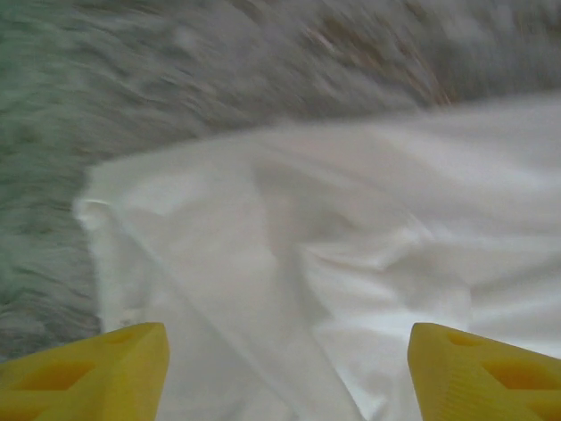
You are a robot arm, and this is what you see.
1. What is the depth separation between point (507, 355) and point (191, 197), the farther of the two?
18.2 cm
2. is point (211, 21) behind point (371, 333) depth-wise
yes
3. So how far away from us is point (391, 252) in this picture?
24.4 cm
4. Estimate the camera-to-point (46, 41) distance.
27.4 cm
